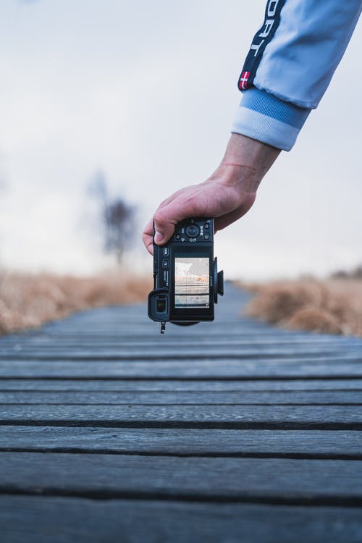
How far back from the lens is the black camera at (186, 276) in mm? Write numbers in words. Eight hundred thirteen millimetres.
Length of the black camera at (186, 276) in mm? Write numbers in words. One hundred eighteen millimetres.
